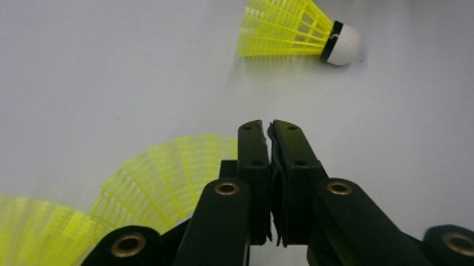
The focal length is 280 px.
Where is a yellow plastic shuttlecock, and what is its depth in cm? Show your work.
Position in the image: (287, 29)
Edges: (242, 24), (358, 35)
Span in pixels = sqrt((358 - 242)^2 + (35 - 24)^2) = 117 px
Actual span: about 7.8 cm
Depth = focal length * actual span / span in pixels = 280 * 7.8 / 117 = 18.7 cm
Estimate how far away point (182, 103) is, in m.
0.215
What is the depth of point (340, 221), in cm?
6.5
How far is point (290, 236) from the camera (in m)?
0.086
